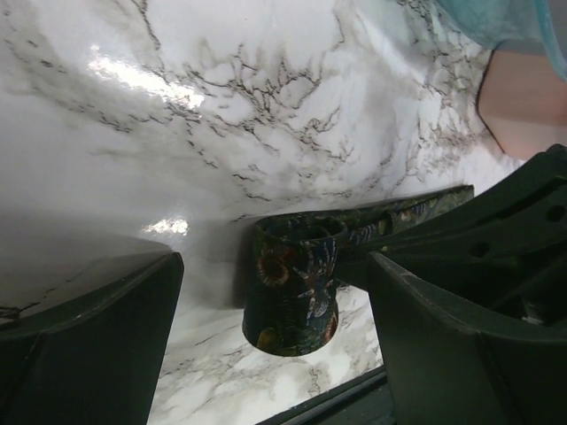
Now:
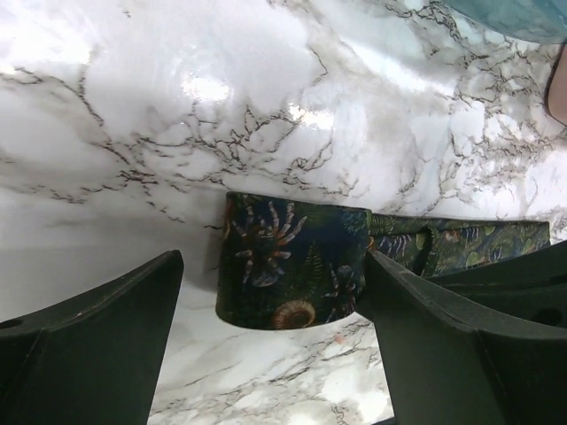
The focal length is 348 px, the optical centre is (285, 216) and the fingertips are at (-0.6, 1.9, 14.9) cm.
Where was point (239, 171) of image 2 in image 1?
[268, 122]
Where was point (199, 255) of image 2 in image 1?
[224, 205]
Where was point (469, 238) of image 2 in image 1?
[419, 214]
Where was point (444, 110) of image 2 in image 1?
[416, 95]
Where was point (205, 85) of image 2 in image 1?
[252, 29]
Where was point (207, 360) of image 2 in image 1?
[217, 318]
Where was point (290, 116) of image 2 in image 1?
[313, 76]
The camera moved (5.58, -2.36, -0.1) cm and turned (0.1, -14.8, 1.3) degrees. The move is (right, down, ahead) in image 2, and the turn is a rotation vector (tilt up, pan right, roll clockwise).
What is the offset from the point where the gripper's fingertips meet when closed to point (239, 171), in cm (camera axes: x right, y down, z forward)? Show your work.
In image 1: (268, 122)
Lens distortion: small
Corrected for the turn = (268, 122) rotated by (-0.1, 14.8, -1.3) degrees = (357, 120)
Disparity in x = 357 − 239 = 118 px
Pixels from centre = 357 − 285 = 72 px
Depth = (focal length × move right − pixels from centre × move ahead) / disparity = (348 × 5.58 − 72 × (-0.1)) / 118 = (1941.84 − (-7.2)) / 118 = 1949.04 / 118 = 16.5 cm
Right of the camera = (x − centre x) × depth / focal length = (239 − 285) × 16.5 / 348 = -2.2 cm
Down from the camera = (y − centre y) × depth / focal length = (171 − 216) × 16.5 / 348 = -2.1 cm
Offset = (right, down, depth) − fingertips = (-2.2, -2.1, 16.5) − (-0.6, 1.9, 14.9) = (-1.6, -4.0, 1.6) cm
If I closed now, would that point be between the fingertips? no
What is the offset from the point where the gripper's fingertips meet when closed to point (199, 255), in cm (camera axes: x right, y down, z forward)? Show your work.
In image 1: (224, 205)
Lens distortion: small
Corrected for the turn = (224, 205) rotated by (-0.1, 14.8, -1.3) degrees = (314, 206)
Disparity in x = 314 − 199 = 115 px
Pixels from centre = 314 − 285 = 29 px
Depth = (focal length × move right − pixels from centre × move ahead) / disparity = (348 × 5.58 − 29 × (-0.1)) / 115 = (1941.84 − (-2.9)) / 115 = 1944.74 / 115 = 16.9 cm
Right of the camera = (x − centre x) × depth / focal length = (199 − 285) × 16.9 / 348 = -4.2 cm
Down from the camera = (y − centre y) × depth / focal length = (255 − 216) × 16.9 / 348 = 1.9 cm
Offset = (right, down, depth) − fingertips = (-4.2, 1.9, 16.9) − (-0.6, 1.9, 14.9) = (-3.6, 0.0, 2.0) cm
If I closed now, would that point be between the fingertips? maybe
